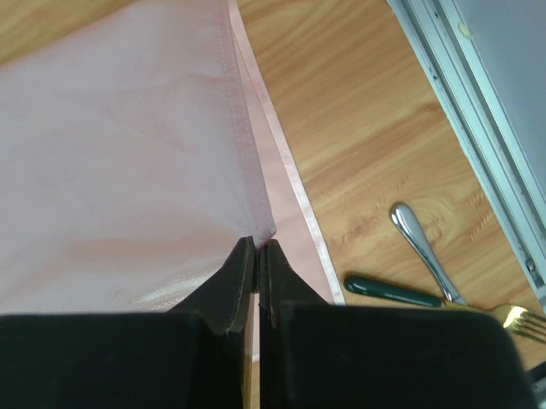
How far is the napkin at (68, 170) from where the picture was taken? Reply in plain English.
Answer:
From where the picture was taken, the napkin at (68, 170) is about 25.7 centimetres away.
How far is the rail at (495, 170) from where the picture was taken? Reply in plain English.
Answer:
From where the picture was taken, the rail at (495, 170) is about 31.6 centimetres away.
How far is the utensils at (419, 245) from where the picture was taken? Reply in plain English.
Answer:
From where the picture was taken, the utensils at (419, 245) is about 30.1 centimetres away.
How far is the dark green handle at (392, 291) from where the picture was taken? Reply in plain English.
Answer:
From where the picture was taken, the dark green handle at (392, 291) is about 30.1 centimetres away.
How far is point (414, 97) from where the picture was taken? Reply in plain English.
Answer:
From where the picture was taken, point (414, 97) is about 28.0 centimetres away.
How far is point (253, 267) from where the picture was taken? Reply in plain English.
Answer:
From where the picture was taken, point (253, 267) is about 10.9 centimetres away.
